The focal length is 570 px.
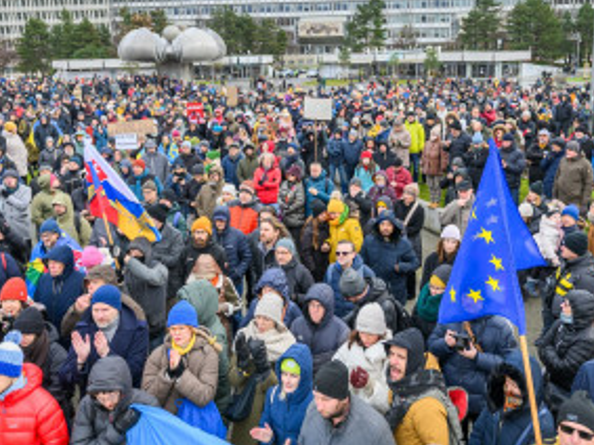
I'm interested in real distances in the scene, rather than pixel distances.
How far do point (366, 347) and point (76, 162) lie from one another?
8.12 m

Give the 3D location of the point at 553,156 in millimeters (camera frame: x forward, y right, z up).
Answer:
(10818, 5112, 1330)

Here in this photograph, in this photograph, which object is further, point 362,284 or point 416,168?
point 416,168

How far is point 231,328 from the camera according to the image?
21.8 ft

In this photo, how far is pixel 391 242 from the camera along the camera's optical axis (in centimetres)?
714

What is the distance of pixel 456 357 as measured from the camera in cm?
460

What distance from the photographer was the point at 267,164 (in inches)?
394

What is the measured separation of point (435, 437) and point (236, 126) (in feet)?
48.4

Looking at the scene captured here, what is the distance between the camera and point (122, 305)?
17.2ft

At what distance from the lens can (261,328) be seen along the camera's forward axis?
5.02 m

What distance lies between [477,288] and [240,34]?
7003cm

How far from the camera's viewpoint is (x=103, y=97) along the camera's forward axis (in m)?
33.0

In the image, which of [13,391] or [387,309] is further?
[387,309]

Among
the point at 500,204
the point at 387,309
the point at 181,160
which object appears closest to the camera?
the point at 500,204

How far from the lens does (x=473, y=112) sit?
61.5ft

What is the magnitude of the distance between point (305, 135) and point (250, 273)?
29.5ft

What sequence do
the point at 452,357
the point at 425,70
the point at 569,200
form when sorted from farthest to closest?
the point at 425,70
the point at 569,200
the point at 452,357

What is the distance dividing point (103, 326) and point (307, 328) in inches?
66.3

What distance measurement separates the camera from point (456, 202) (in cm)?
812

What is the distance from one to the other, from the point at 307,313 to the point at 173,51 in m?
43.0

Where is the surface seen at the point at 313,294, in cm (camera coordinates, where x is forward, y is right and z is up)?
(516, 18, -60)

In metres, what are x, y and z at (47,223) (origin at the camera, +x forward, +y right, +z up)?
(6.76, -2.74, 0.04)

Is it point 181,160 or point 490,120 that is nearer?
point 181,160
